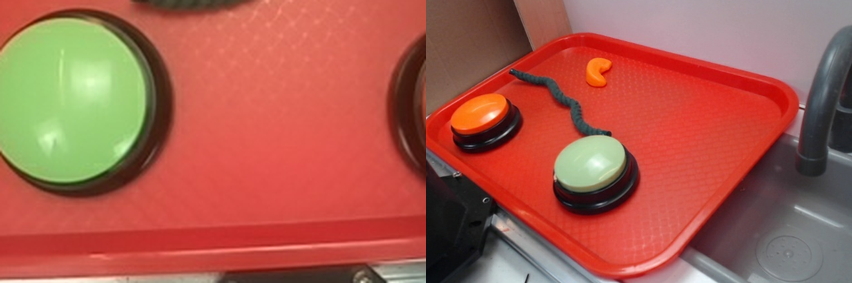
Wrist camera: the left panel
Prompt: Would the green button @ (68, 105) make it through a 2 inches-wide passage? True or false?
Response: False.

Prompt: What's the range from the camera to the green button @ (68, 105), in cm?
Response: Around 24.9 centimetres.

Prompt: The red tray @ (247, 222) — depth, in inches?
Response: Depth: 11.2 inches.

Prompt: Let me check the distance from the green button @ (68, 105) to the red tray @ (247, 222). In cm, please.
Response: Looks like 9.9 centimetres.

